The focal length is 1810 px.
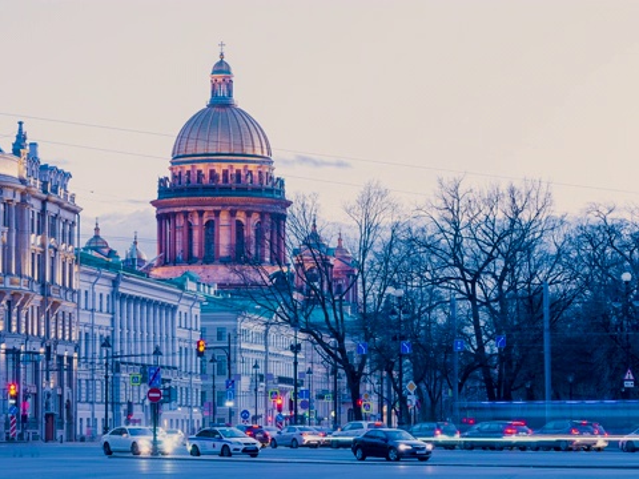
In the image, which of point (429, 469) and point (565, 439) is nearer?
point (429, 469)

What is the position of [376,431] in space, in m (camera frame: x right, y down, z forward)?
(2.07, 7.03, 66.08)

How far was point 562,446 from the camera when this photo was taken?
78.4m

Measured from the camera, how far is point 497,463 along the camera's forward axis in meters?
58.7

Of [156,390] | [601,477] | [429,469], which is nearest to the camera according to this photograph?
[601,477]

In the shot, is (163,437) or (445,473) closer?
(445,473)

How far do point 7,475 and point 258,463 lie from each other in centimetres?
1428

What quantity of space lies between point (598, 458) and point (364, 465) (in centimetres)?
947

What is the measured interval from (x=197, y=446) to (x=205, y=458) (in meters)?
5.60

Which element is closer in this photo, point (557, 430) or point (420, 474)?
point (420, 474)

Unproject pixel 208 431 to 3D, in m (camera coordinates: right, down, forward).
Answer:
(-4.57, 7.92, 74.41)

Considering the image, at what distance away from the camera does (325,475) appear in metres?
49.8

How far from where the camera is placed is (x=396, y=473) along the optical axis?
170 feet

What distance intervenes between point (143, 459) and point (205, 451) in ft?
20.2

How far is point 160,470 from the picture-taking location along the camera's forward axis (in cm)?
5463

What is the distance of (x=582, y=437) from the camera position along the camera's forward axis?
7838cm

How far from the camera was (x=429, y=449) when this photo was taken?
6421cm

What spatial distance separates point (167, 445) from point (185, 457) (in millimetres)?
5129

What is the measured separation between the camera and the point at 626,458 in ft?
210

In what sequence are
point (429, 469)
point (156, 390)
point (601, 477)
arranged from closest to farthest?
point (601, 477), point (429, 469), point (156, 390)

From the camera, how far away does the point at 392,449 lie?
64.5m

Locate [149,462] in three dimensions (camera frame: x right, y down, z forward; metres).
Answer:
(-6.02, 7.90, 64.09)

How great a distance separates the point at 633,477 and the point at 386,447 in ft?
62.8
